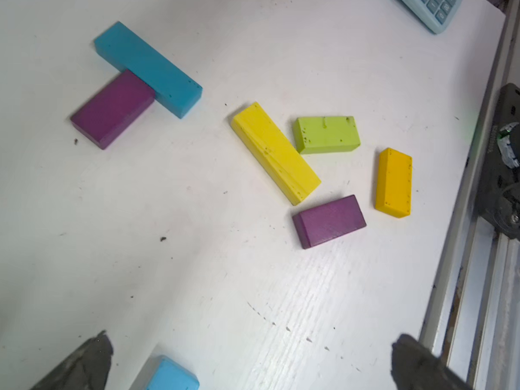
[request] Pick whichever of the light blue block at (124,50) and the yellow block at (268,143) is closer to the fingertips.
[reply] the yellow block
[request] Compute the distance along the gripper's forward axis from the finger tips to the purple block at (124,98).
[reply] around 17.0 centimetres
[request] I need to point straight at the purple block at (124,98). How much left/right, how much up/down?
[reply] 9.9 centimetres to the left / 4.3 centimetres up
